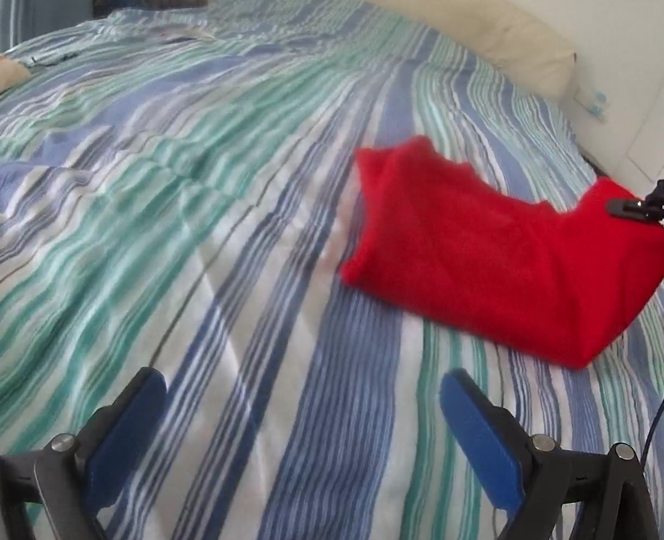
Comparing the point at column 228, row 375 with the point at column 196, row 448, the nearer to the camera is the point at column 196, row 448.
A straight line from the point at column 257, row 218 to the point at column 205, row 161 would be 8.3 centimeters long.
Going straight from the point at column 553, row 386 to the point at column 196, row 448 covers 24.6 centimeters.
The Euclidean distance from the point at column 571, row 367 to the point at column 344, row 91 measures 50.0 centimeters.
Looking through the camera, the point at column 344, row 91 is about 50.2 centimeters away.
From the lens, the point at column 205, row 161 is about 25.8 centimeters away.
